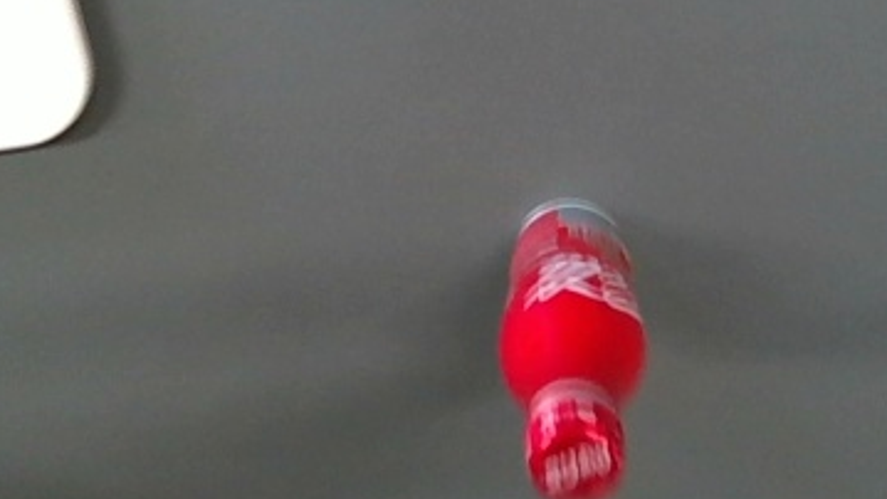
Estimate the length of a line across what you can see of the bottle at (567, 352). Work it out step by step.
Real size ≈ 5.0 cm
Endpoints: (499, 342), (643, 364)
Size in pixels = sqrt((643 - 499)^2 + (364 - 342)^2) = 146 px
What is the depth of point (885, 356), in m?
0.442
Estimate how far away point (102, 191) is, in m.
0.421
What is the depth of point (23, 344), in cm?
43.8
